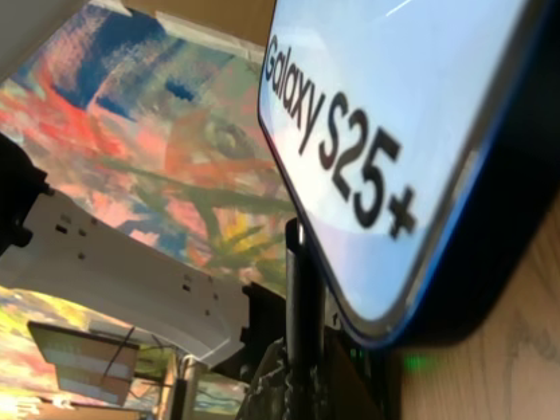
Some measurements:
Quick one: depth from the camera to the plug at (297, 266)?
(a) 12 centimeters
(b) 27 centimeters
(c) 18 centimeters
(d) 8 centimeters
(d) 8 centimeters
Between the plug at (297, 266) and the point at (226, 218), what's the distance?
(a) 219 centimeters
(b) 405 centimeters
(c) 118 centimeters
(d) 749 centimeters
(c) 118 centimeters
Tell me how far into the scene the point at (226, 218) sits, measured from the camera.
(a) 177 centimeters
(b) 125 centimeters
(b) 125 centimeters
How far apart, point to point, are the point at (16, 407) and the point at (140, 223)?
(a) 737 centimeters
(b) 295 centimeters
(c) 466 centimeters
(b) 295 centimeters
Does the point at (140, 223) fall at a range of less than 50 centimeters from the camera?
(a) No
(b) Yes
(a) No
